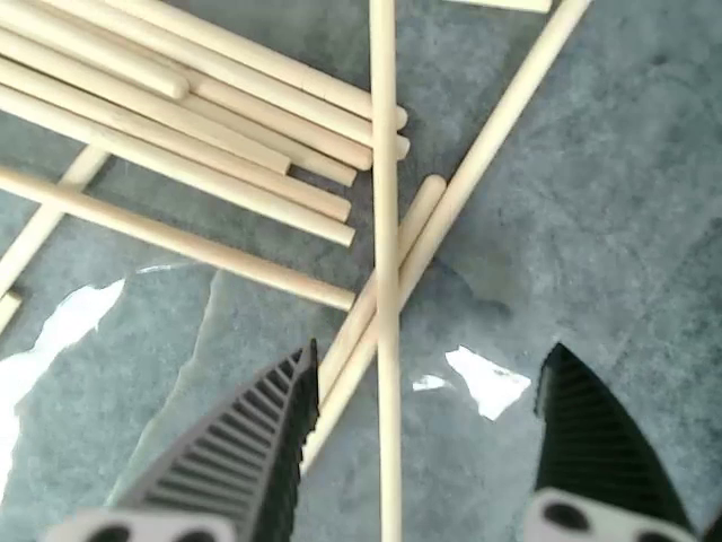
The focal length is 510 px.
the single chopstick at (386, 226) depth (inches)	5.0
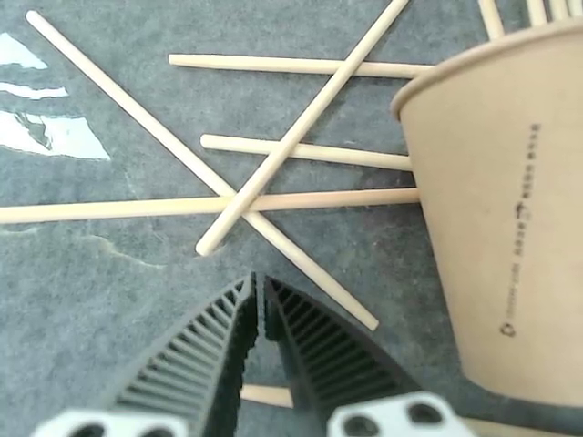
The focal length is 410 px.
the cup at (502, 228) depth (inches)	3.7
